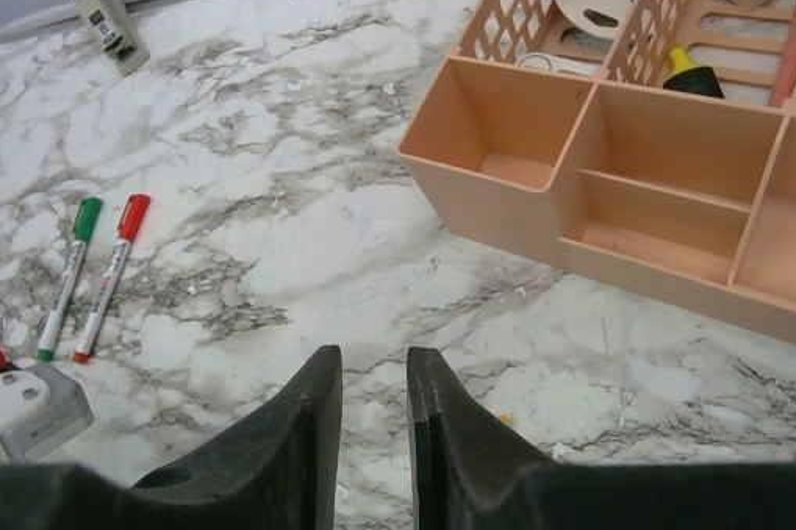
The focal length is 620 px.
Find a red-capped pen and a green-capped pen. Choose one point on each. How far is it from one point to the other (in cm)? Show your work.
Red-capped pen: at (138, 202), depth ≈ 49.0 cm
Green-capped pen: at (89, 208), depth ≈ 51.1 cm
Difference in the image plane ≈ 5.0 cm
Depth difference = 51.1 - 49.0 = 2.1 cm
Distance = √(difference in the image plane² + depth difference²) = √(5.0² + 2.1²) = 5.4 cm
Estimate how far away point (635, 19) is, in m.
0.299
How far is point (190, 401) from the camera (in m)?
0.408
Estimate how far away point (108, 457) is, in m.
0.415
